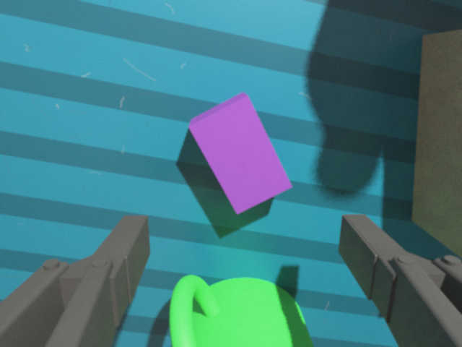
**Question:** Along the line the hand is pointing, how far ahead of the fingertips does the block @ 240,152 lie (cm)?
**Answer:** about 2.4 cm

**Question:** How much lateral travel brings the tool tip in line with the surface at 159,300 (cm)?
**Answer:** left: 5.1 cm

**Question:** Should the jaws be shifted right to match up with the surface at 286,126? Return a boolean.
**Answer:** true

**Question:** Am I supposed to move up or down in my camera frame to point at the surface at 159,300?
**Answer:** down

**Question:** Where's the surface at 45,142 relative to the claw, left or right?
**Answer:** left

**Question:** How do I reposition the tool tip sideways and up or down so it's aimed at the block @ 240,152 (cm)?
**Answer:** left: 0.1 cm, up: 3.1 cm

**Question:** Is the gripper going to be short of the surface at 286,126 even after moving 3 cm in the direction it points? Return a boolean.
**Answer:** true

